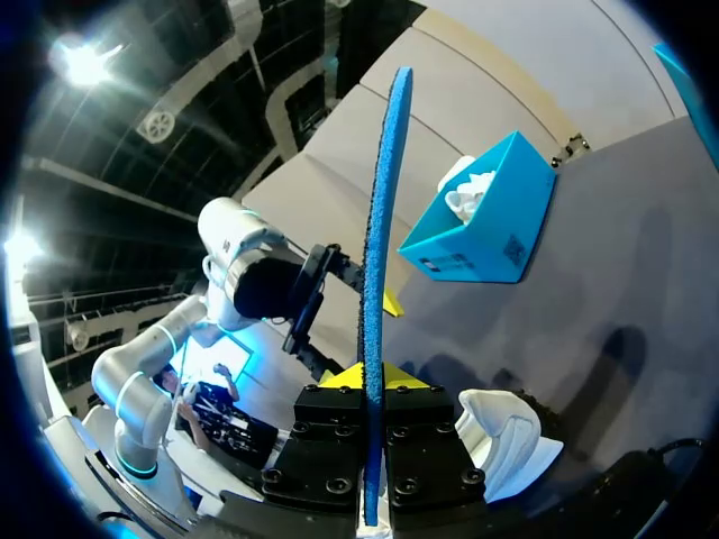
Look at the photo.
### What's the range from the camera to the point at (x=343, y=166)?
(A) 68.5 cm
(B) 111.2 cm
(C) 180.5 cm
C

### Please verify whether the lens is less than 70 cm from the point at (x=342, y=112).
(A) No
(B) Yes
A

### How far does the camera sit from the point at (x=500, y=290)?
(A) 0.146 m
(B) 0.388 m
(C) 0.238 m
B

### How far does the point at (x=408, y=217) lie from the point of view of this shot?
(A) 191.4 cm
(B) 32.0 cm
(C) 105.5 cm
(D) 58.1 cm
A

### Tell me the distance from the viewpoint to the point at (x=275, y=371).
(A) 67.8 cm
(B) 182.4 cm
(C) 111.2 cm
B

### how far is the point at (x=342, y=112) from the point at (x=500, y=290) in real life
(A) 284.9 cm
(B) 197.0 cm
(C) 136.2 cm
B

